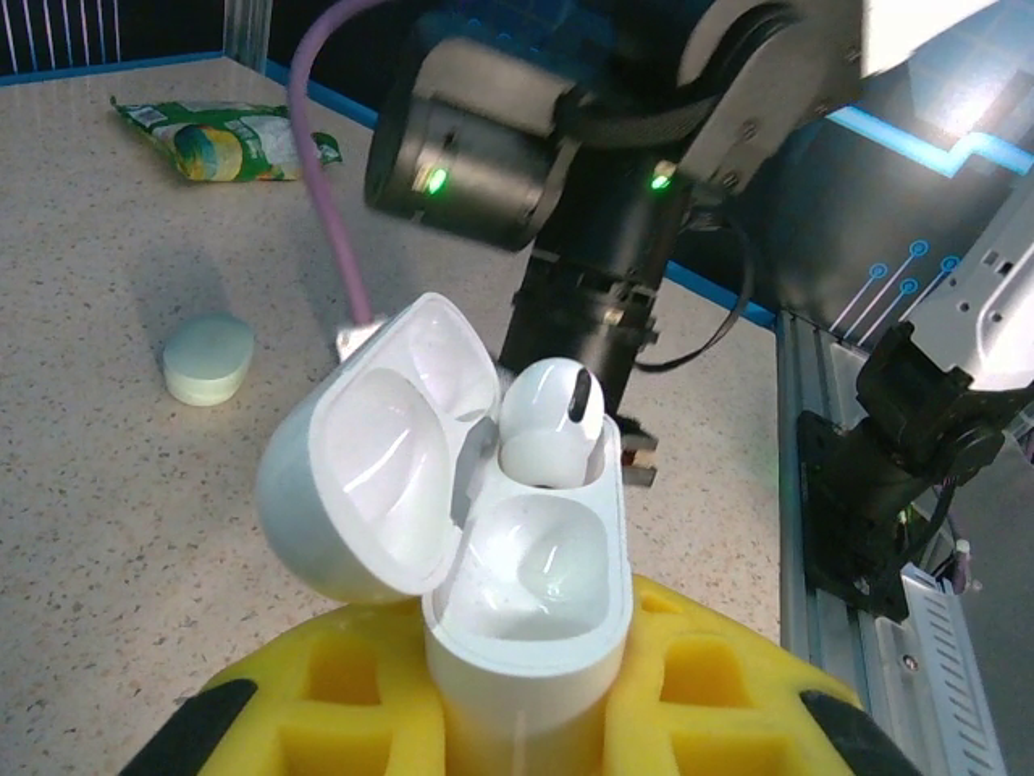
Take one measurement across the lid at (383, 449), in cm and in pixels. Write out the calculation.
True size ~ 2.1 cm
Edge pixels: (321, 385), (456, 524)
Size in the image = sqrt((456 - 321)**2 + (524 - 385)**2) = 194 px
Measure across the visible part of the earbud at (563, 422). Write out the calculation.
True size ~ 1.4 cm
Edge pixels: (500, 422), (601, 422)
Size in the image = 601 - 500 = 101 px
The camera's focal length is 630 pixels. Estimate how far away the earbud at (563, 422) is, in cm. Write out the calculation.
Distance from the camera = focal length * true size / size in the image = 630 * 1.4 / 101 = 8.7 cm
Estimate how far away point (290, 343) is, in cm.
40.5
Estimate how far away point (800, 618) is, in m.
0.382
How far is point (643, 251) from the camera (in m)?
0.241
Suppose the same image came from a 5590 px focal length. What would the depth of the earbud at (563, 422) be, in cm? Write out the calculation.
Distance from the camera = focal length * true size / size in the image = 5590 * 1.4 / 101 = 77.5 cm
